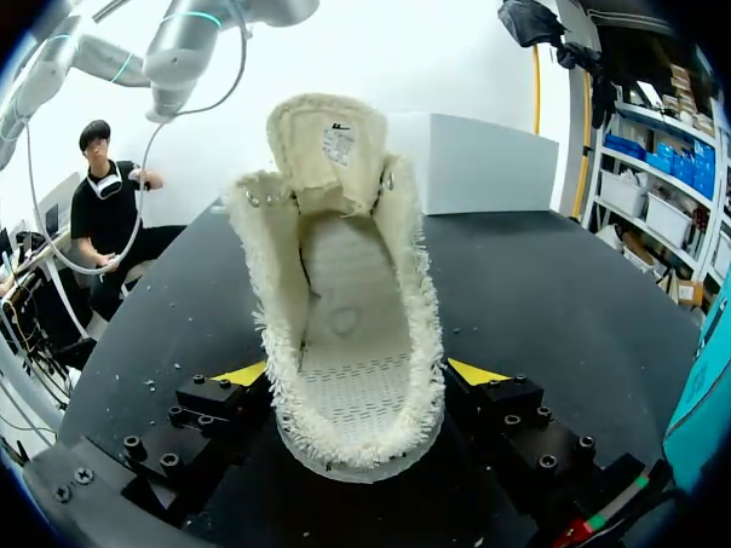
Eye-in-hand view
The z-distance from the camera to the point at [243, 388] is 7.6 centimeters.
Judging by eye, the point at [420, 136] is 30.4 centimeters from the camera.
The point at [239, 353] lies at roughly 14.0 centimeters from the camera.
